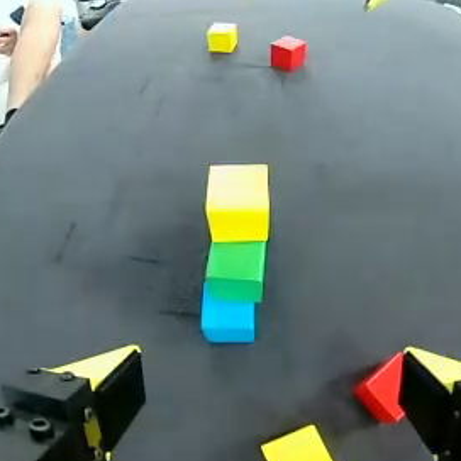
[request] For an observer way out past the yellow cube at pixel (x=297, y=456) and the red cube at pixel (x=290, y=49), facing the camera, which would be the foreground object, the yellow cube at pixel (x=297, y=456) or the red cube at pixel (x=290, y=49)?
[reply] the red cube
[request] Sweeping a ruler's edge bottom-to-top across the picture, which object does it meet first, the green cube at pixel (x=238, y=265) or the yellow cube at pixel (x=297, y=456)?
[reply] the yellow cube
[request] Sorting objects by depth in ascending order, with depth measured from the camera, which comes last, the red cube at pixel (x=290, y=49) or the yellow cube at pixel (x=297, y=456)?
[reply] the red cube
[request] With y measured upward from the image's bottom edge, which of the green cube at pixel (x=238, y=265) or the red cube at pixel (x=290, y=49) comes first when sorting by y descending?
[reply] the red cube
[request] If a banner gradually covered the image from the top down, which of the yellow cube at pixel (x=297, y=456) or the red cube at pixel (x=290, y=49) would be hidden first?
[reply] the red cube
